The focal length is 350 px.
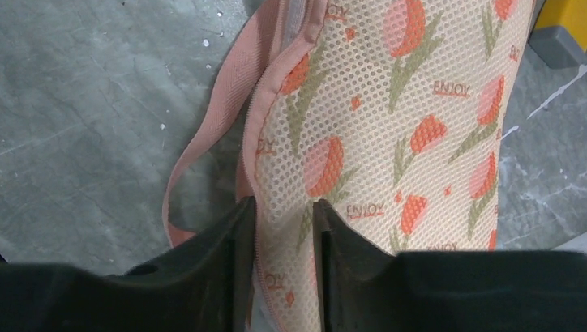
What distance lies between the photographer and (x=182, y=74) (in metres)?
0.164

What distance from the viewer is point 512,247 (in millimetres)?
293

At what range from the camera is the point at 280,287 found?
0.478 feet

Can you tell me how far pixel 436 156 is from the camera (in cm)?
16.8

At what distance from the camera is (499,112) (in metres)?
0.179

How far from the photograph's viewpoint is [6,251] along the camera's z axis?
0.144 m

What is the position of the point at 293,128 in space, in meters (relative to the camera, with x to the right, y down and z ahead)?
(0.000, -0.015, 0.139)

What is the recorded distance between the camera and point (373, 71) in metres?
0.145

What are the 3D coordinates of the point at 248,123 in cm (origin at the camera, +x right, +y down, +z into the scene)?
(-1.8, -1.7, 14.0)

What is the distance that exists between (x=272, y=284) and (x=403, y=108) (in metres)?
0.094

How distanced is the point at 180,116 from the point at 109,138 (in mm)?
32

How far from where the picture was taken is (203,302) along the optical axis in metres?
0.065

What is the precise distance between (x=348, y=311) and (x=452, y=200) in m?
0.152

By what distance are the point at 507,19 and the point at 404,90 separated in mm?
67

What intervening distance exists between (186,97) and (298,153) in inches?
2.52

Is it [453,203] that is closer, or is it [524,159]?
[453,203]

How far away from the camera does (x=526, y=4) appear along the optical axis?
172 millimetres

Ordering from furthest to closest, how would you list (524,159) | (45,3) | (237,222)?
(524,159) → (45,3) → (237,222)

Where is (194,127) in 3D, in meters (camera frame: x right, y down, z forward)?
(-0.048, -0.019, 0.169)

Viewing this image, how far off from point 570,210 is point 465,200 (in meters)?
0.223

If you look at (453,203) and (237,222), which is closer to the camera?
(237,222)

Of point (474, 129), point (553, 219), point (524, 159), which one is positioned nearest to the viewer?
point (474, 129)

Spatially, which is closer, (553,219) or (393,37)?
(393,37)
